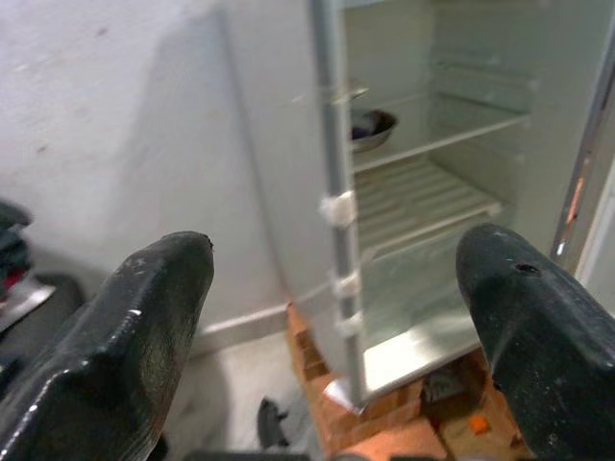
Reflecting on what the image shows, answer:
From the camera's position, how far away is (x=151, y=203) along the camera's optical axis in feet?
2.815

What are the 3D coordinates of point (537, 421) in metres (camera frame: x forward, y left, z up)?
(0.069, -0.041, -0.034)

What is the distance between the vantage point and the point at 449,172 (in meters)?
0.821

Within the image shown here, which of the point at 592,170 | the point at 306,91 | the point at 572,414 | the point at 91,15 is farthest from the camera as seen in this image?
the point at 91,15

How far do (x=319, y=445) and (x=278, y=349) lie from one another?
28.8 cm

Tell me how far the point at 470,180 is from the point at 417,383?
0.423 m

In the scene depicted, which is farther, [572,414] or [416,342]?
[416,342]

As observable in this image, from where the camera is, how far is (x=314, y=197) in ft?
1.637

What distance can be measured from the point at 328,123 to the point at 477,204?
1.360ft

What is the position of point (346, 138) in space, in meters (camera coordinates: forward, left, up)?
(0.436, -0.044, 0.102)

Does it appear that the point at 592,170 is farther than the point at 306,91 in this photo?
Yes

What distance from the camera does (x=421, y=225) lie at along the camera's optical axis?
67.3 centimetres

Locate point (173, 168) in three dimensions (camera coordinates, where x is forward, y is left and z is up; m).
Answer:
(0.837, 0.289, 0.132)

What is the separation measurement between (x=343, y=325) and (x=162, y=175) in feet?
1.698

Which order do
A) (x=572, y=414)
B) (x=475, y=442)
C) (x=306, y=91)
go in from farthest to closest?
1. (x=475, y=442)
2. (x=306, y=91)
3. (x=572, y=414)

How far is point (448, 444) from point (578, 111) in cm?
68.8

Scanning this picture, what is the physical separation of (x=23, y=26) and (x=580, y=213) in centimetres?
93.3

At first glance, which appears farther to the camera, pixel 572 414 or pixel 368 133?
pixel 368 133

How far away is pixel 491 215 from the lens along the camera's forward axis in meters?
0.706

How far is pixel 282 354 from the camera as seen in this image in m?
1.060

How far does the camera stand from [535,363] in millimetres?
68

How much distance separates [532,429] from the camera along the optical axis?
2.76 inches

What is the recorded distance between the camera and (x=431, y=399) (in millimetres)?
901
